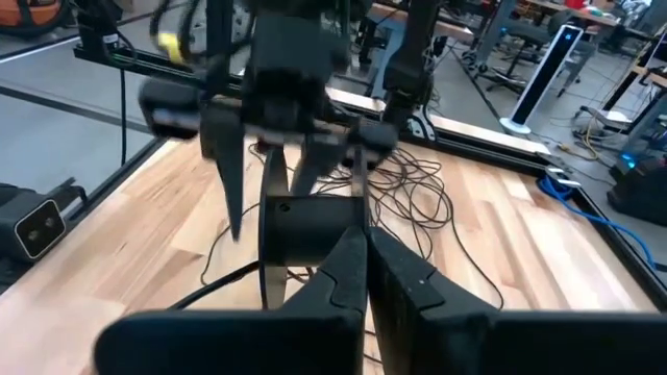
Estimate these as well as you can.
Has the spot at <77, 276> got more than 0.2 m of space between it and the camera? -> yep
Of the two, the spot at <412, 354> and the spot at <313, 99>, which is closest to the camera? -> the spot at <412, 354>
How do the spot at <47, 160> and the spot at <549, 286> compare, which is closer to the camera? -> the spot at <549, 286>
Guess how far the spot at <108, 286> is from the lens. -> 0.309 m
Between the spot at <47, 160> and the spot at <108, 286>, what's the distance? -> 1.603 m
